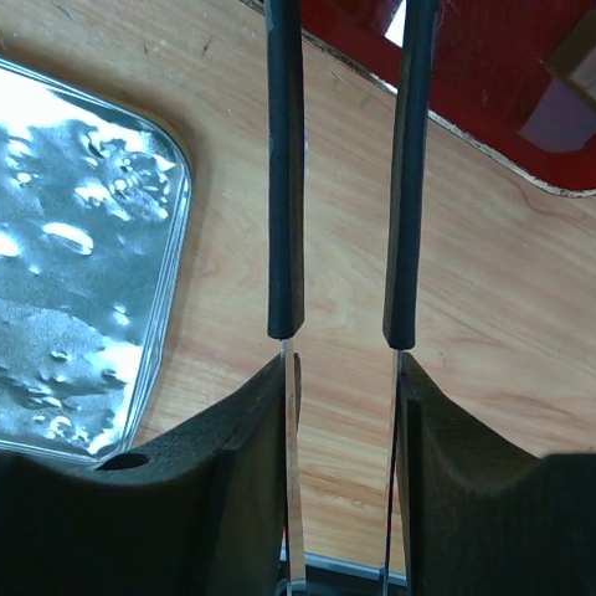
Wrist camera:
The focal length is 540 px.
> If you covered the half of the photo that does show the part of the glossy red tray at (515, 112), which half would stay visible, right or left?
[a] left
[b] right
[a] left
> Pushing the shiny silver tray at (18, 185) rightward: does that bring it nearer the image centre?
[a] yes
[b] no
[a] yes
